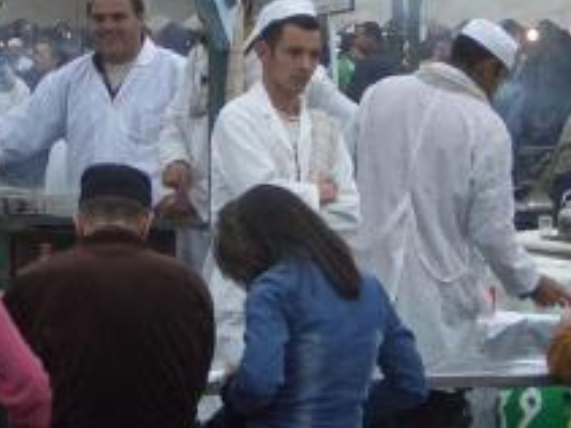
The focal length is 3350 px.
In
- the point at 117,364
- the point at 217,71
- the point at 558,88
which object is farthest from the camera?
the point at 558,88

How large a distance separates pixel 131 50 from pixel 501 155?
178 centimetres

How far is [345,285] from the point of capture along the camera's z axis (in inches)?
338

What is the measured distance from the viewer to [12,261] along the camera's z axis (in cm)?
1177

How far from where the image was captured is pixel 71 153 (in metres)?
11.9

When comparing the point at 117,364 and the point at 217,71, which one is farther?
the point at 217,71

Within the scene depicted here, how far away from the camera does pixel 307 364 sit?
8.53 m

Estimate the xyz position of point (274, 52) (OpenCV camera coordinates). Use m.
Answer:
(-0.03, -0.50, 10.39)

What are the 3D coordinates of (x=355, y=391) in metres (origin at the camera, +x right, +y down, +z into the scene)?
(0.18, 0.46, 8.61)

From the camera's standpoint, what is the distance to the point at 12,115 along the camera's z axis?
12.1m

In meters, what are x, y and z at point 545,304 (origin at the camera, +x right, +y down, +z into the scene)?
(0.80, 0.28, 10.35)

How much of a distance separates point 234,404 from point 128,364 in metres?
0.39

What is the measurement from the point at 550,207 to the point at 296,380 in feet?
28.7

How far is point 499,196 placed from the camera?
1048 centimetres

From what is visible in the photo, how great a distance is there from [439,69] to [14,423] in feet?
9.66

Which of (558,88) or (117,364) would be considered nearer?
(117,364)

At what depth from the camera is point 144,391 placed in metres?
8.30

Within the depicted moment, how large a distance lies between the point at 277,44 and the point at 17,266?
181cm

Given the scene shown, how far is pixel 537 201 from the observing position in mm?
18412

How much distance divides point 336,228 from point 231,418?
1988mm

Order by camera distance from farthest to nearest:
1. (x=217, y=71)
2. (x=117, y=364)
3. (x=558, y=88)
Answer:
1. (x=558, y=88)
2. (x=217, y=71)
3. (x=117, y=364)

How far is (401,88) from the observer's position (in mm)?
10617
